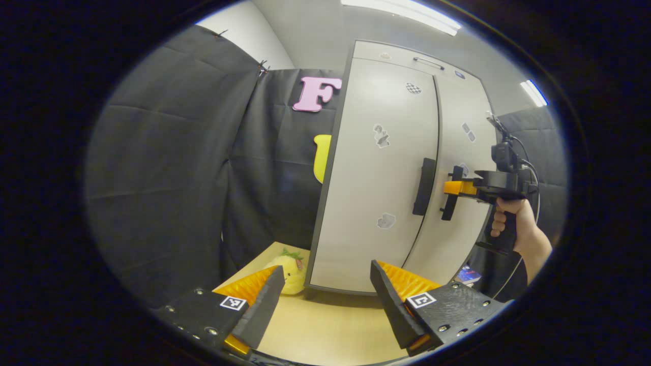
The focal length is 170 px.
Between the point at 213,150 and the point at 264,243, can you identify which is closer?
the point at 213,150

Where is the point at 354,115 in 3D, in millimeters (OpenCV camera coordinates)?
(74, -194, 355)

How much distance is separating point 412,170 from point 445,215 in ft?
0.490

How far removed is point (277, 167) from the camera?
0.886 metres

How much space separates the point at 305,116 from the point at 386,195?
2.393 ft

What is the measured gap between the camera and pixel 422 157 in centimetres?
34.4

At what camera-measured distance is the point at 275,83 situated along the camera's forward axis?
85.9 cm

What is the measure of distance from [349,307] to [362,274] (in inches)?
8.86

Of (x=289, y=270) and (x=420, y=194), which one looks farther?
(x=289, y=270)

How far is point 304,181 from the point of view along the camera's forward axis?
885 millimetres

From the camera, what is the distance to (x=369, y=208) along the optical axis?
1.239ft

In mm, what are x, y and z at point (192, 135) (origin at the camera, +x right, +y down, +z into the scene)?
(-601, -264, 526)

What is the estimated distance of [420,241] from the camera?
361 mm

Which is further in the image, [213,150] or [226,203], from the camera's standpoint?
[226,203]

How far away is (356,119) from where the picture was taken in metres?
0.356

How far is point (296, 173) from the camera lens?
0.884 meters

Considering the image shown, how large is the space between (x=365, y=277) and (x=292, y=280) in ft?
0.822

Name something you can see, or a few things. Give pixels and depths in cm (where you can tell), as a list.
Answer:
- thin handle (426, 60)
- yellow plush toy (289, 267): 50.7 cm
- wooden tabletop (325, 330)
- pale grey double-door shoe cabinet (381, 168): 36.2 cm
